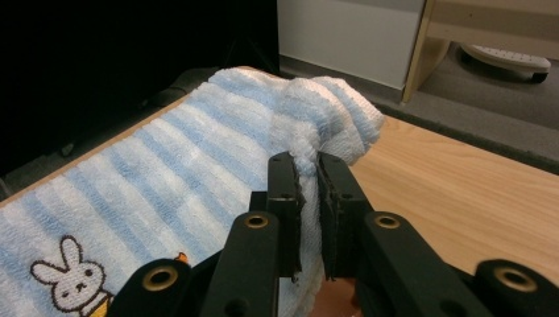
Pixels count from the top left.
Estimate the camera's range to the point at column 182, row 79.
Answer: 1485 mm
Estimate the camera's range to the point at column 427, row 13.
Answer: 1087 mm
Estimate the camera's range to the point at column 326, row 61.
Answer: 1452 mm
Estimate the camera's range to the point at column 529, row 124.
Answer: 1170 mm
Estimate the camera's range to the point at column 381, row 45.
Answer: 1251 mm
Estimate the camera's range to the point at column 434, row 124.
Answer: 1222 mm
